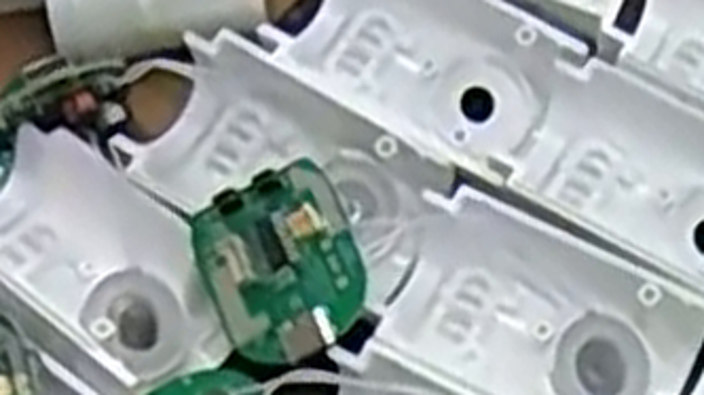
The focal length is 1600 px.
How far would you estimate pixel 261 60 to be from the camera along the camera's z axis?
317mm

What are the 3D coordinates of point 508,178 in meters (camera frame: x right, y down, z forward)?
(0.030, -0.004, 0.303)

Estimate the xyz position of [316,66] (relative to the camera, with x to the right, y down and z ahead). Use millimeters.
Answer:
(-7, -26, 325)

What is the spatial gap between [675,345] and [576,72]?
0.186 ft

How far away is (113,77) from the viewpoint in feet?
1.042

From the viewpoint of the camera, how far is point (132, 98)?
12.88 inches

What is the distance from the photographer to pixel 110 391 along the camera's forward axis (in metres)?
0.287

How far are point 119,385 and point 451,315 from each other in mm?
64

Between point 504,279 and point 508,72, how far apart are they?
0.043m

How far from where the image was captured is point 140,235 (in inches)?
12.86

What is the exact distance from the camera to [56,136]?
0.316m

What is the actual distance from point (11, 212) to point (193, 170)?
1.41 inches

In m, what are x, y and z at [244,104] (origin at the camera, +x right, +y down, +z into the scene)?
(-0.021, -0.019, 0.323)

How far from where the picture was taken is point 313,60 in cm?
32.6

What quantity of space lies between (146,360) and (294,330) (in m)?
0.031

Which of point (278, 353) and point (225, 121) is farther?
point (225, 121)

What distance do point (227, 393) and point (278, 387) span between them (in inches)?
0.40

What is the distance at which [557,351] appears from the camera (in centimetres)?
29.6

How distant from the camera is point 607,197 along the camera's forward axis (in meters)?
0.318
